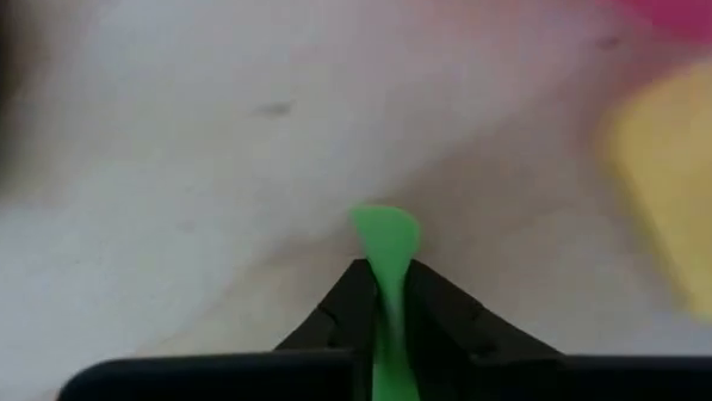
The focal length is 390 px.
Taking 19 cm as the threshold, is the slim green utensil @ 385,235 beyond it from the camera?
no
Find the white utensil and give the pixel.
can't see any white utensil
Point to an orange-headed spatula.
not in this picture
